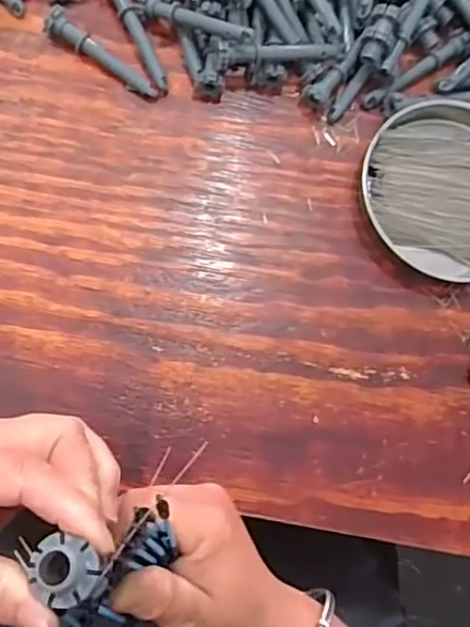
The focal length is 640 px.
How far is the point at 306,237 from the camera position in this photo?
462 millimetres

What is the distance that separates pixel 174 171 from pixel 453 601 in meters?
0.92

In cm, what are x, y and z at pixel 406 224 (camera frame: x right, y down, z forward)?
(12.3, -6.4, 47.0)

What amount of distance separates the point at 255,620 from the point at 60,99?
36.3 centimetres

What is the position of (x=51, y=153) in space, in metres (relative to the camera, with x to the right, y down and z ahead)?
(-0.132, -0.115, 0.445)

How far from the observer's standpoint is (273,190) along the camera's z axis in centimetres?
46.9

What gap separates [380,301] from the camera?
0.46m

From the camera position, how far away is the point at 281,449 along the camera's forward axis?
1.418 feet

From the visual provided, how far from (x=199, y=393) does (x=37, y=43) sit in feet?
0.93

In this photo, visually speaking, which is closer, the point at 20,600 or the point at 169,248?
the point at 20,600

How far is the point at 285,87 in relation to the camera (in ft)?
1.58

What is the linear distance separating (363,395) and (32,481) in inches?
10.84

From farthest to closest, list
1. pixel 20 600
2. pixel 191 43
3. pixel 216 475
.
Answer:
1. pixel 191 43
2. pixel 216 475
3. pixel 20 600

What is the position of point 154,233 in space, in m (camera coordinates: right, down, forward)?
(-0.057, -0.057, 0.444)

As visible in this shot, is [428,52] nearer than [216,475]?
No

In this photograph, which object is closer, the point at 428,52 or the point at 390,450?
the point at 390,450

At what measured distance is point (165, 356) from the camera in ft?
1.41

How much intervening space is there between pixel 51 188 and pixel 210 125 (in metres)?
0.12

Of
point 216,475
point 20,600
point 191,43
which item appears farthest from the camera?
point 191,43

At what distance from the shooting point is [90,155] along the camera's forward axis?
1.473ft

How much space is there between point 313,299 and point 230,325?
62mm

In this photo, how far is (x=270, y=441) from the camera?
43.2cm

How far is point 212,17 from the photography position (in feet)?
1.46
